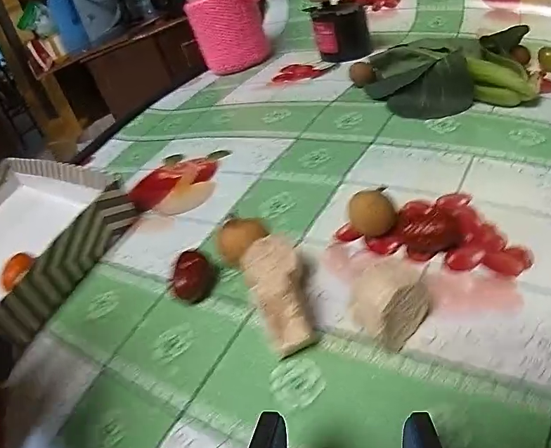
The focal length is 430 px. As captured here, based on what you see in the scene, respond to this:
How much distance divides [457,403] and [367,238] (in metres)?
0.097

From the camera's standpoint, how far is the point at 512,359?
13.7 cm

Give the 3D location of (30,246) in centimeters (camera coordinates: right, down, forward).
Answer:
(-20.2, 0.8, 31.7)

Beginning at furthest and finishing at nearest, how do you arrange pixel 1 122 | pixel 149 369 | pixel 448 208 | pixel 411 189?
pixel 1 122, pixel 411 189, pixel 448 208, pixel 149 369

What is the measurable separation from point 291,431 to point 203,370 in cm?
5.2

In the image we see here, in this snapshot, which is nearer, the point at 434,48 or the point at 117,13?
the point at 434,48

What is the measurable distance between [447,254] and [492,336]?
0.158 feet

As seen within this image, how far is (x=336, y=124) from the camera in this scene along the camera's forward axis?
315mm

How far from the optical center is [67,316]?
0.242 meters

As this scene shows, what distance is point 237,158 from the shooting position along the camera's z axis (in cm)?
31.8

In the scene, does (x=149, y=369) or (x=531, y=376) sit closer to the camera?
(x=531, y=376)

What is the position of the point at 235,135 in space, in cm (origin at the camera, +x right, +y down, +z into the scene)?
(-3.3, -7.3, 35.1)

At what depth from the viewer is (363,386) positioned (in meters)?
0.150

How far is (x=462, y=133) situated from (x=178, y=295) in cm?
20.1

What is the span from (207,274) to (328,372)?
0.272 ft

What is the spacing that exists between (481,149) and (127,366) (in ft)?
0.767

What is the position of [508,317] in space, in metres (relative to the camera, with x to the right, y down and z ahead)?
(0.092, 0.035, 0.152)

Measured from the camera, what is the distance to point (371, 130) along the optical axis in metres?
0.294

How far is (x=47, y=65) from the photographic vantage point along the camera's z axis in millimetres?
1742

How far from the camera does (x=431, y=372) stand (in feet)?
0.476

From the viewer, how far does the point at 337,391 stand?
0.498 feet

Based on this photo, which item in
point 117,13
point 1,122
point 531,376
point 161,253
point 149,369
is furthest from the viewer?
point 1,122

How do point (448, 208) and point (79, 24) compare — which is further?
point (79, 24)
